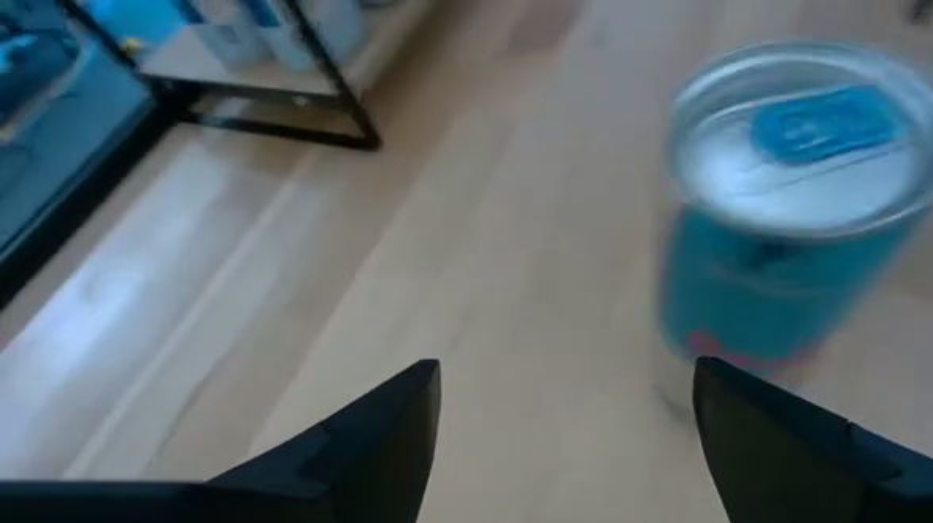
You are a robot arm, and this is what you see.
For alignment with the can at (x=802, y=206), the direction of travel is right.
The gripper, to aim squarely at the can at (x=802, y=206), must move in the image up.
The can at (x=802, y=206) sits 10.1 cm from the camera.
